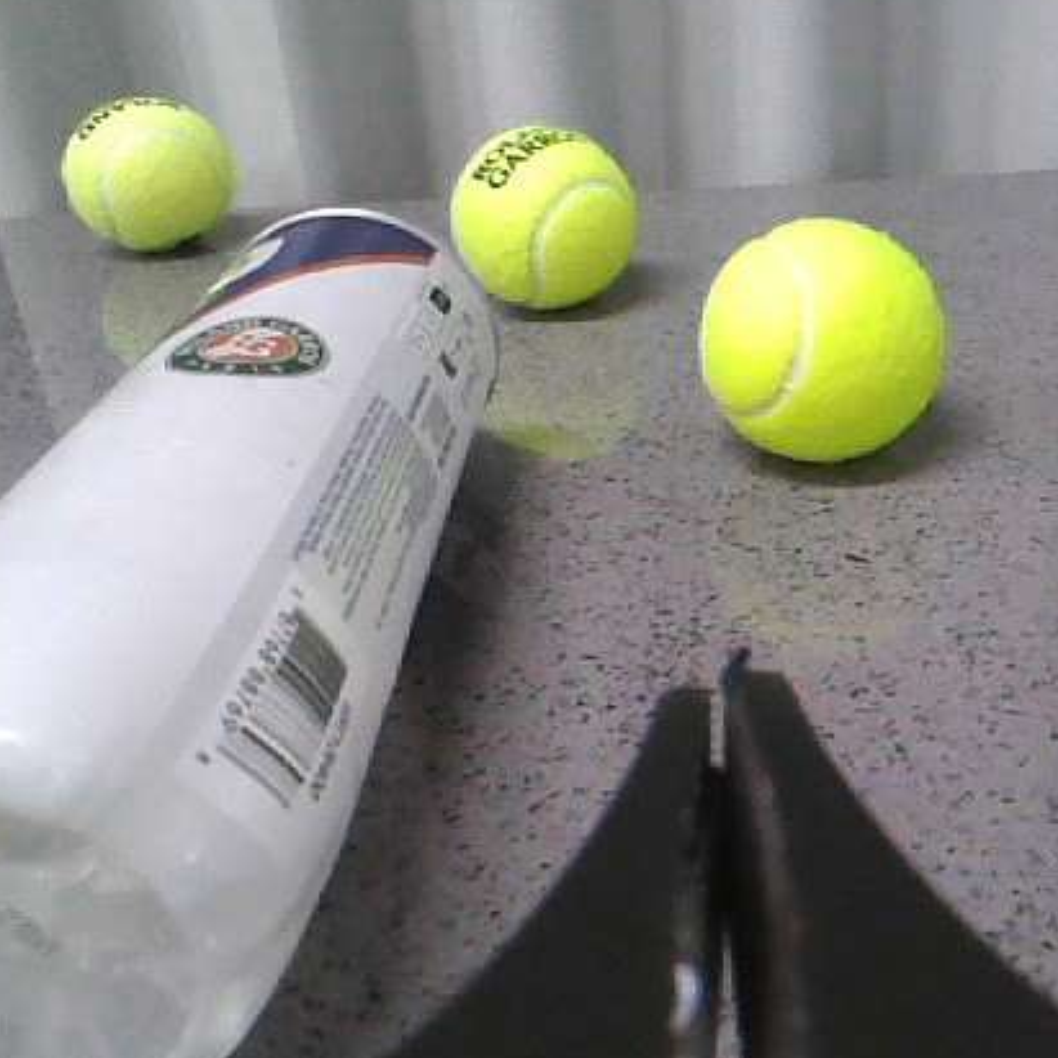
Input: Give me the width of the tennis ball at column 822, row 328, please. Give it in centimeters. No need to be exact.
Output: It's about 6cm across.
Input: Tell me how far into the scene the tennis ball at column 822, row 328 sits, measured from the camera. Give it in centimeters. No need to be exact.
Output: Estimated at 32cm.
